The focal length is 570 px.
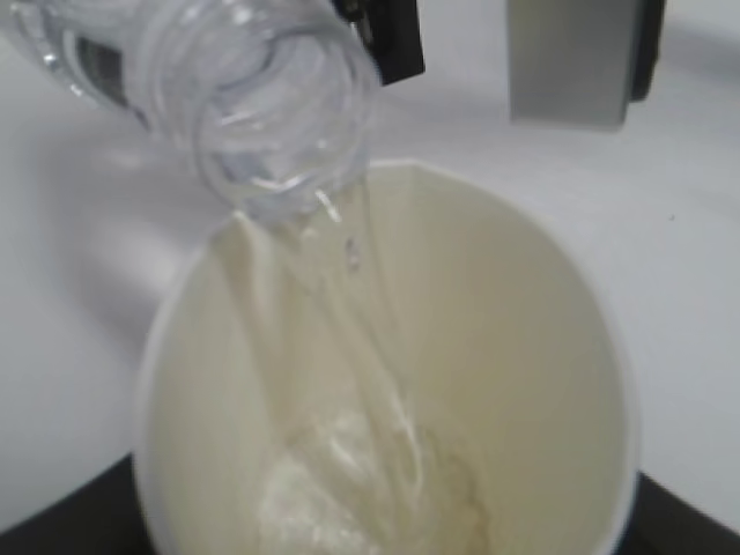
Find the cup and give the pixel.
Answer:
[486, 347]

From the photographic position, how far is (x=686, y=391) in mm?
205

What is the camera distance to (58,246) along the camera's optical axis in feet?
0.83

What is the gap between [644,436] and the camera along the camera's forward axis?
19.6 cm

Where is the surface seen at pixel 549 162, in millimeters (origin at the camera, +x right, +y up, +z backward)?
(88, 47, -280)

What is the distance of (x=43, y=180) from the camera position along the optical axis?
28.0 centimetres

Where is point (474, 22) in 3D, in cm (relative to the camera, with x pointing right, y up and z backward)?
(6.5, 14.7, -35.7)

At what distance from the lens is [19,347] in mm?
223

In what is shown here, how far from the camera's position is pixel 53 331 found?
22.7 centimetres

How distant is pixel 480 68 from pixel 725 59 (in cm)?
14.0

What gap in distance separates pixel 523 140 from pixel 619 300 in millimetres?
100

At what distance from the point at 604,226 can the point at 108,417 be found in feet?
0.71

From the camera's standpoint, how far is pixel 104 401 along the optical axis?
208 millimetres

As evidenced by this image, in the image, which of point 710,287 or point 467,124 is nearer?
point 710,287

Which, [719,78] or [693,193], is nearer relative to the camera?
[693,193]

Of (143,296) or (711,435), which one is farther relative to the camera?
(143,296)

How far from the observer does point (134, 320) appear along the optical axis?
229 mm

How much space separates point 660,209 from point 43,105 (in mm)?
323
